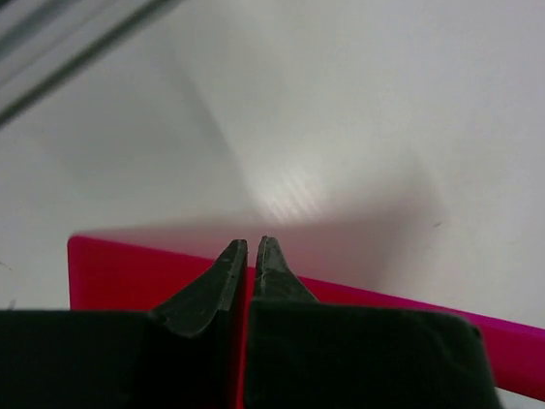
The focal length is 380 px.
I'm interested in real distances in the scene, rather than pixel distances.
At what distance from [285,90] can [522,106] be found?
12.9 centimetres

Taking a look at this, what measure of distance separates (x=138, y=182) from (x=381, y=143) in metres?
0.131

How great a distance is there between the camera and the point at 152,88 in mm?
185

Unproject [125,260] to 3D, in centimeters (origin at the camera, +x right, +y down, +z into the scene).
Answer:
(-8.0, 3.0, 20.3)

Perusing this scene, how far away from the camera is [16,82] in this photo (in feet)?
0.601

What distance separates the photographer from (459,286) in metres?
0.232

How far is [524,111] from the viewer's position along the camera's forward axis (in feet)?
0.680

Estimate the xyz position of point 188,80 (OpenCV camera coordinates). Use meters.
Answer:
(-0.042, -0.061, 0.186)

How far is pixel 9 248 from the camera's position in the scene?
198 millimetres

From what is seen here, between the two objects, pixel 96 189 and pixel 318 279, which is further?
pixel 318 279

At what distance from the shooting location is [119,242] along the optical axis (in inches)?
8.00

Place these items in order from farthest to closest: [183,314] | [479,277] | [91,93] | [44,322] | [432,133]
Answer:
[479,277], [432,133], [91,93], [183,314], [44,322]

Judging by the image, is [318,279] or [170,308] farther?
[318,279]

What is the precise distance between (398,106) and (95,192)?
165 millimetres

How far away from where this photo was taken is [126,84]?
0.602ft

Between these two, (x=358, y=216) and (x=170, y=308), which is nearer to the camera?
(x=170, y=308)

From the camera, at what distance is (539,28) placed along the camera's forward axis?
7.74 inches

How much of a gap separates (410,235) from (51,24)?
21.9cm

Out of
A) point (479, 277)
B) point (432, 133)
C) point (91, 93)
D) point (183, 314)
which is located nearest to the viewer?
point (183, 314)

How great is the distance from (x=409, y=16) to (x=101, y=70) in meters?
0.155

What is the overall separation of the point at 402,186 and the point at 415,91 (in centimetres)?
5.1

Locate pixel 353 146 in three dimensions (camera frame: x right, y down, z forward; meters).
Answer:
(0.043, -0.031, 0.203)

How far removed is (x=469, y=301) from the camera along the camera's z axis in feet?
0.774
